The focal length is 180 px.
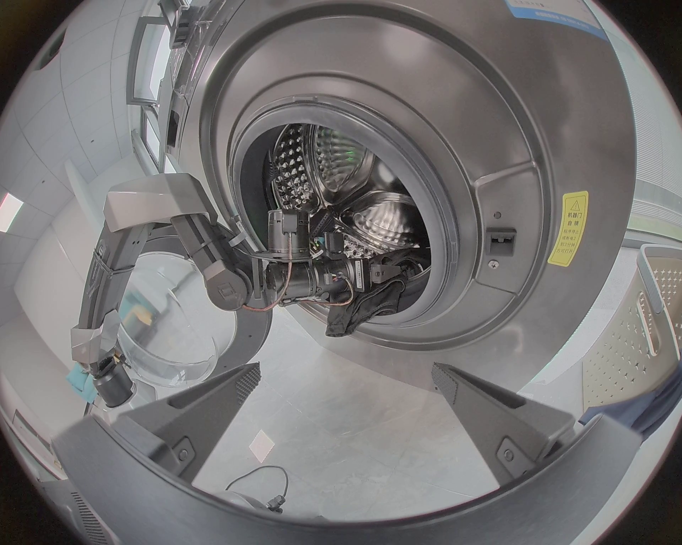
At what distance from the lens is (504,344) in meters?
0.157

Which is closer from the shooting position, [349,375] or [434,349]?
[434,349]

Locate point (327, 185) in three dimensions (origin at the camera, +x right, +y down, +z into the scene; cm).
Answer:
(-4.3, -26.4, 53.1)

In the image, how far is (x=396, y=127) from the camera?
96 mm

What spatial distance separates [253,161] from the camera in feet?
0.678

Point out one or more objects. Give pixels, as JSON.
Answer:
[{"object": "thin loose cable", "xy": [287, 479]}]

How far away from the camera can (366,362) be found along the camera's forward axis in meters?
0.487

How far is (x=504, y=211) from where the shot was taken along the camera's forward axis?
0.302ft

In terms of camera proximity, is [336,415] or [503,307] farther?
[336,415]

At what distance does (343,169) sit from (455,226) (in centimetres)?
42.0

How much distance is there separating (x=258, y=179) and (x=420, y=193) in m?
0.247

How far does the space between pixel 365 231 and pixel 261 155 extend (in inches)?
15.58

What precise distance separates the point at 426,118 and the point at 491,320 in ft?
0.618

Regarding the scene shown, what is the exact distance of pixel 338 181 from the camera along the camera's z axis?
1.629 feet

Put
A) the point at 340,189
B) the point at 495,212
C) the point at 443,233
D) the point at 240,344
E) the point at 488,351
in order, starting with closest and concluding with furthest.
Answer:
the point at 495,212, the point at 443,233, the point at 488,351, the point at 240,344, the point at 340,189

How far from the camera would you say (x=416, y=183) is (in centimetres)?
11.3

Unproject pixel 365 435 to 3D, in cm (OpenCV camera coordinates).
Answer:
(6.5, 43.7, 38.6)

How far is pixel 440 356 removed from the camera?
0.815 feet
